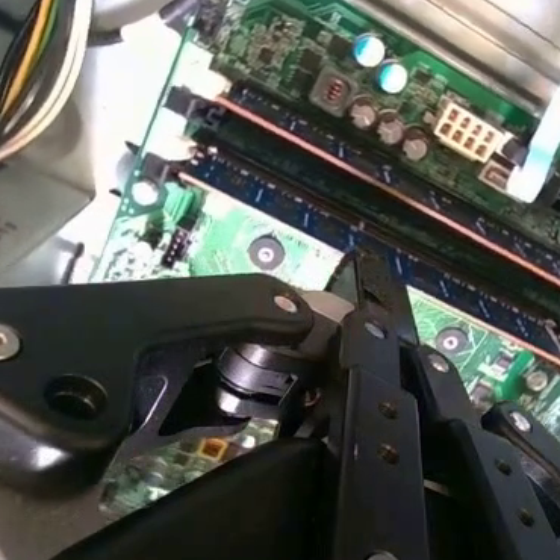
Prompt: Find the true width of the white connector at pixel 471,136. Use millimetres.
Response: 11

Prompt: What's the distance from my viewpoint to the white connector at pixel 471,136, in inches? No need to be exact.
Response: 7

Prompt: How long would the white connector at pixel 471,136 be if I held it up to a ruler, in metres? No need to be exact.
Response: 0.02

